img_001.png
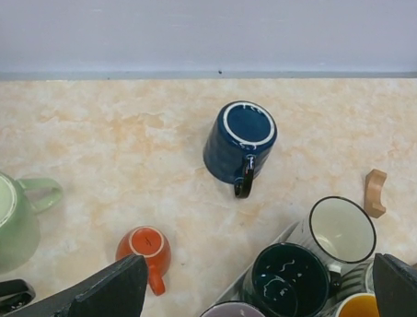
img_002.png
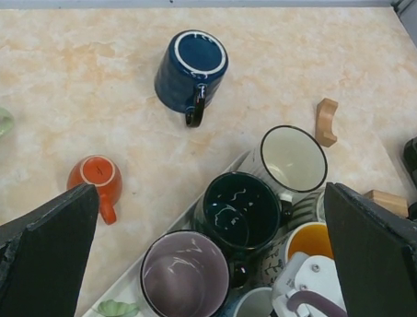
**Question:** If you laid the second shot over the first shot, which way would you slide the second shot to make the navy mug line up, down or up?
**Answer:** Down

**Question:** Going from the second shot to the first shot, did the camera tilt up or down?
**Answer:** Up

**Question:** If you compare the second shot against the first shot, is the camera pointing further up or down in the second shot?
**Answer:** Down

